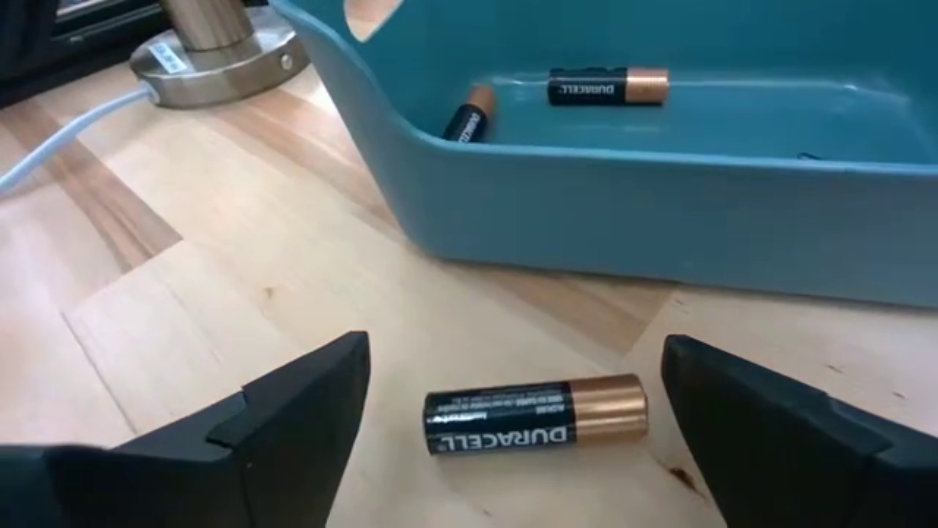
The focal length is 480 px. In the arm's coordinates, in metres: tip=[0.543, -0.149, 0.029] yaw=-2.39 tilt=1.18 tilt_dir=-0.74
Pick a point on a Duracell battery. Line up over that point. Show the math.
Duracell battery: pixel (588, 411)
Going straight down, the gripper lands at: (522, 373)
Offset right in the image ≈ 0.013 m
Offset up in the image ≈ -0.015 m
Image right, in the arm's axes = (cos(yaw), sin(yaw)) = (cos(-2.39), sin(-2.39)) = (-0.731, -0.683)
Image up, in the arm's axes = (-sin(yaw), cos(yaw)) = (0.683, -0.731)
Move = offset right · image right + offset up · image up = 0.013 · (-0.731, -0.683) + (-0.015) · (0.683, -0.731) = (-0.020, 0.002) m
Goal = tip + move = (0.543, -0.149) + (-0.020, 0.002) = (0.523, -0.147) m
Length of the move = √((-0.020)² + 0.002²) = 0.02010 m
Lined up already (within 0.02 m)? 0.02010 ≥ 0.02, so no
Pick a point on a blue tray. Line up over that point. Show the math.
Blue tray: pixel (671, 192)
Going straight down, the gripper lands at: (522, 373)
Offset right in the image ≈ 0.038 m
Offset up in the image ≈ 0.019 m
Image right, in the arm's axes = (cos(yaw), sin(yaw)) = (cos(-2.39), sin(-2.39)) = (-0.731, -0.683)
Image up, in the arm's axes = (-sin(yaw), cos(yaw)) = (0.683, -0.731)
Move = offset right · image right + offset up · image up = 0.038 · (-0.731, -0.683) + 0.019 · (0.683, -0.731) = (-0.015, -0.040) m
Goal = tip + move = (0.543, -0.149) + (-0.015, -0.040) = (0.528, -0.189) m
Length of the move = √((-0.015)² + (-0.040)²) = 0.043 m
Lined up already (within 0.02 m)? 0.043 ≥ 0.02, so no
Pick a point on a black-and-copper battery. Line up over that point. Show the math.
Black-and-copper battery: pixel (466, 125)
Going straight down, the gripper lands at: (522, 373)
Offset right in the image ≈ -0.010 m
Offset up in the image ≈ 0.094 m
Image right, in the arm's axes = (cos(yaw), sin(yaw)) = (cos(-2.39), sin(-2.39)) = (-0.731, -0.683)
Image up, in the arm's axes = (-sin(yaw), cos(yaw)) = (0.683, -0.731)
Move = offset right · image right + offset up · image up = -0.010 · (-0.731, -0.683) + 0.094 · (0.683, -0.731) = (0.072, -0.062) m
Goal = tip + move = (0.543, -0.149) + (0.072, -0.062) = (0.615, -0.211) m
Length of the move = √(0.072² + (-0.062)²) = 0.095 m
Lined up already (within 0.02 m)? 0.095 ≥ 0.02, so no
